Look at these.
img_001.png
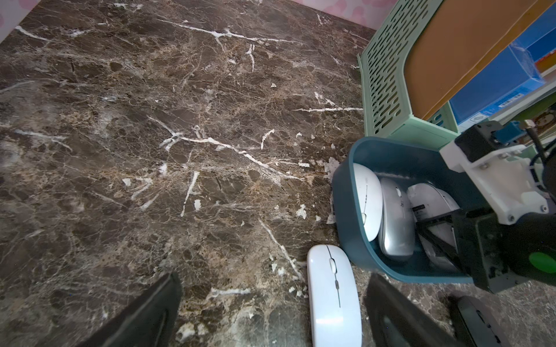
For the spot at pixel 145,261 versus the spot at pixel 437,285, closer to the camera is the spot at pixel 145,261.
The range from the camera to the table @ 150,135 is 10 inches.
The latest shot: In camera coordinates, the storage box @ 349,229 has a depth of 9 inches.
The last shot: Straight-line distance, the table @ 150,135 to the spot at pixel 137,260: 6 inches.
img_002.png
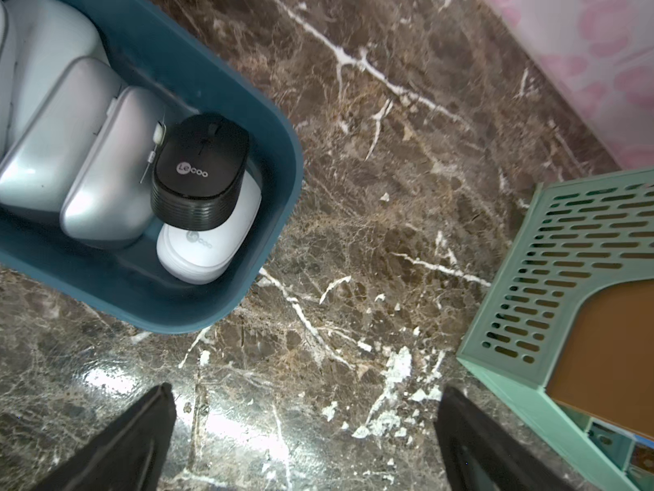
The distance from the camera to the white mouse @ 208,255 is 8 inches.
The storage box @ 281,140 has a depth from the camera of 8 inches.
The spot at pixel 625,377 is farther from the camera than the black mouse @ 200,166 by 2 inches.
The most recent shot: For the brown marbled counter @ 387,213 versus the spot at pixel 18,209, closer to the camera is the spot at pixel 18,209.
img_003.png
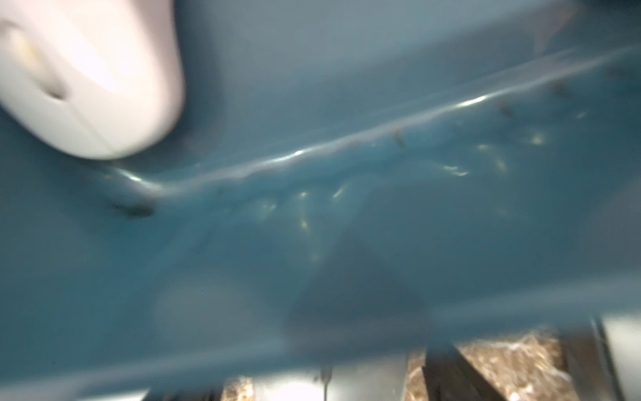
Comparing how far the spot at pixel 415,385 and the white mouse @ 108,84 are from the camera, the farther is the spot at pixel 415,385.
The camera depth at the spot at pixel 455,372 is 3 inches.
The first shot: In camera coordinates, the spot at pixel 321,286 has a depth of 8 inches.
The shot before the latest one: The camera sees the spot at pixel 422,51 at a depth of 13 inches.
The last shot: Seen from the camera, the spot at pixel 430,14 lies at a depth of 3 inches.
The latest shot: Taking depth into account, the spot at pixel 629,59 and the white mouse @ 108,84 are 5 inches apart.
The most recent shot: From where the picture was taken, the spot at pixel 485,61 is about 3 inches away.
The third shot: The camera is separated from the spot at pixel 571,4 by 3 inches.
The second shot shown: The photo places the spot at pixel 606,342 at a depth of 10 inches.
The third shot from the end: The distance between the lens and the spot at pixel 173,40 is 13 inches.
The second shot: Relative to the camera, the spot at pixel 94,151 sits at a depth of 7 inches.
